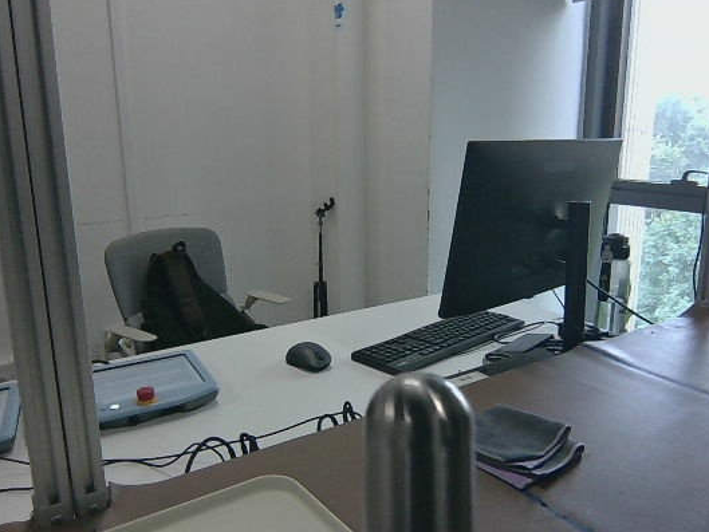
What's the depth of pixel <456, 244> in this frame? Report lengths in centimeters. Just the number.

106.4

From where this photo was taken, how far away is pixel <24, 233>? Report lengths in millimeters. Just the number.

558

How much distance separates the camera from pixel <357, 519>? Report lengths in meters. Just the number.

0.603

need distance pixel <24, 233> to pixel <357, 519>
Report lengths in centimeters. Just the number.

40.5

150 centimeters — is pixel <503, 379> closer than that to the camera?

Yes.

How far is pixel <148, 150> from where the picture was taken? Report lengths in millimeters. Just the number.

2636

